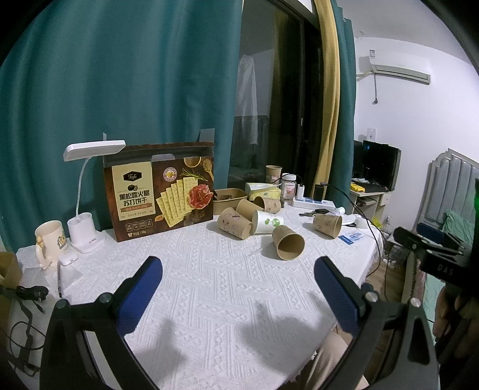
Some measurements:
Real-world size, the biscuit box at (158, 187) vs the brown paper cup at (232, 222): the larger one is the biscuit box.
Since the white lamp won't move, the brown paper cup must go to the left in the image to meet it.
The horizontal direction the biscuit box at (158, 187) must move in the image to reach the white lamp is left.
